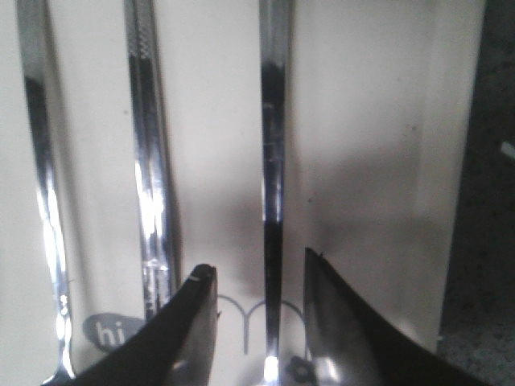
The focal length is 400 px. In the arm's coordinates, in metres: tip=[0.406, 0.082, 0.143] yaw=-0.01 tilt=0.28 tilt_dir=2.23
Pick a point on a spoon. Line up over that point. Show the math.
Spoon: pixel (36, 94)
Going straight down, the gripper lands at: (275, 266)
Offset right in the picture ~ -0.084 m
Offset up in the picture ~ 0.062 m
Picture right, in the arm's axes = (cos(yaw), sin(yaw)) = (cos(-0.01), sin(-0.01)) = (1.000, -0.010)
Picture up, in the arm's axes = (-sin(yaw), cos(yaw)) = (0.010, 1.000)
Move = offset right * picture right + offset up * picture up = -0.084 * (1.000, -0.010) + 0.062 * (0.010, 1.000) = (-0.083, 0.063) m
Goal = tip + move = (0.406, 0.082) + (-0.083, 0.063) = (0.323, 0.145) m
Length of the move = sqrt((-0.083)**2 + 0.063**2) = 0.104 m
Lined up before moving (within 0.02 m)? 0.104 >= 0.02, so no
